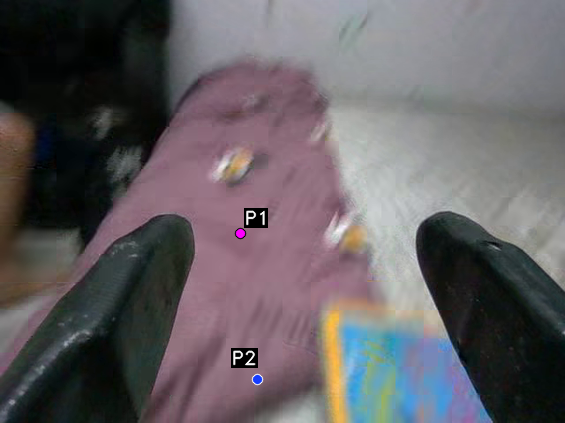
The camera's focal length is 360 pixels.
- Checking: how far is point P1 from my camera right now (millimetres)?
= 576
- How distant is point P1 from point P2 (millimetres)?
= 279
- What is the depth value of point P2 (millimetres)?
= 328
